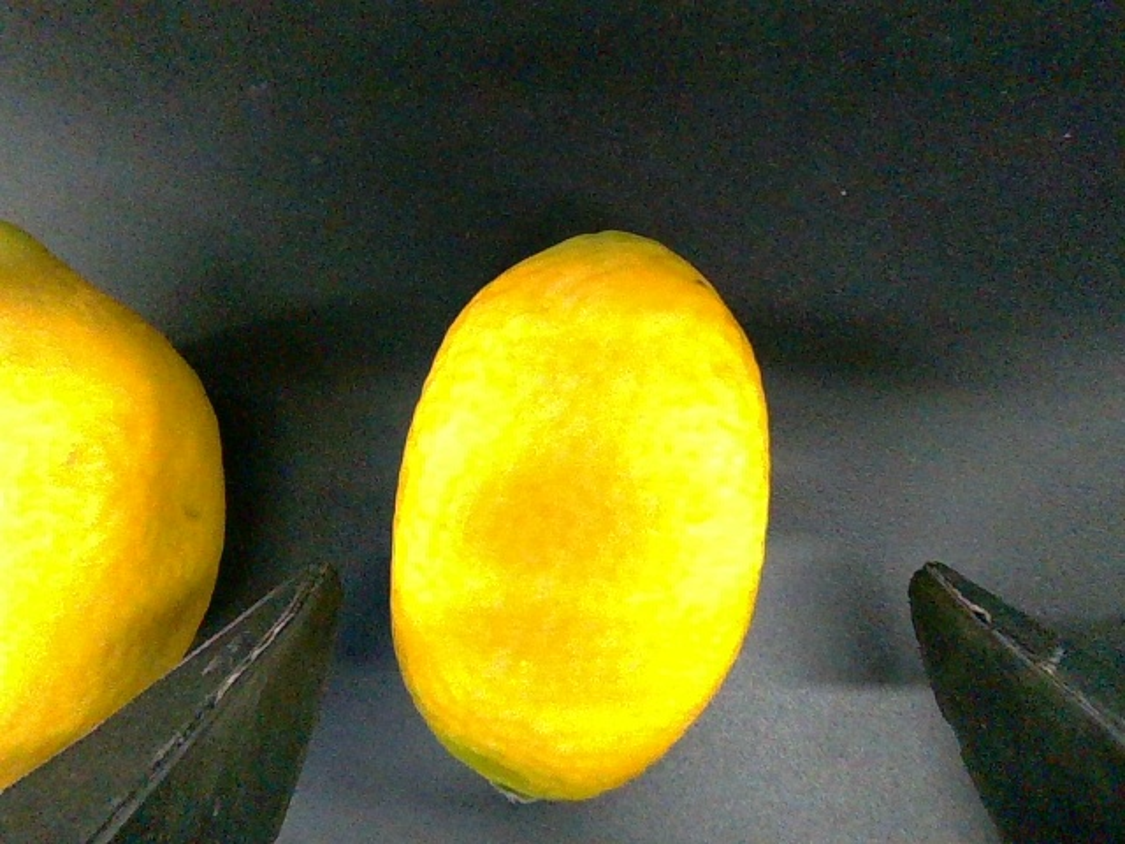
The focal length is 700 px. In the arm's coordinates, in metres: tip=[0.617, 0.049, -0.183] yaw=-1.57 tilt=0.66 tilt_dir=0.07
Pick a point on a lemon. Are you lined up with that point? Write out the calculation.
Lemon: pixel (580, 510)
Going straight down, the gripper lands at: (617, 587)
Offset right in the image: about -0.005 m
Offset up in the image: about 0.011 m
Image right, in the arm's axes = (cos(yaw), sin(yaw)) = (cos(-1.57), sin(-1.57)) = (0.001, -1.000)
Image up, in the arm's axes = (-sin(yaw), cos(yaw)) = (1.000, 0.001)
Move = offset right * image right + offset up * image up = -0.005 * (0.001, -1.000) + 0.011 * (1.000, 0.001) = (0.011, 0.005) m
Target = tip + move = (0.617, 0.049) + (0.011, 0.005) = (0.628, 0.054) m
Distance to move = sqrt(0.011^2 + 0.005^2) = 0.012 m
Lined up (within 0.02 m)? 0.012 < 0.02, so yes
